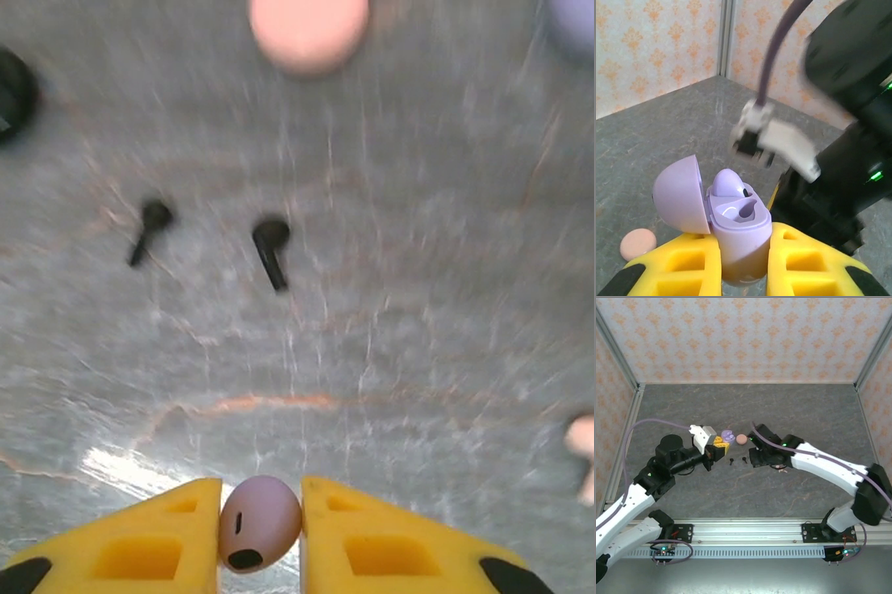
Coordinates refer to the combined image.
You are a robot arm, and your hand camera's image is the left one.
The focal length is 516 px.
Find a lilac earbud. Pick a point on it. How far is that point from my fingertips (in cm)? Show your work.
Where the fingertips would meet: pixel (264, 501), depth ≈ 9.3 cm
Lilac earbud: pixel (262, 524), depth ≈ 8.3 cm
Forward = object depth - fingertip depth = 8.3 - 9.3 = -1.0 cm
Right of the fingertips ≈ 0.0 cm
Down from the fingertips ≈ 0.0 cm
Distance = √(forward² + right² + down²) = √((-1.0)² + 0.0² + 0.0²) = 1.0 cm
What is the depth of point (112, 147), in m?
0.24
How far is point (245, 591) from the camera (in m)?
0.23
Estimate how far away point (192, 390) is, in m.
0.23
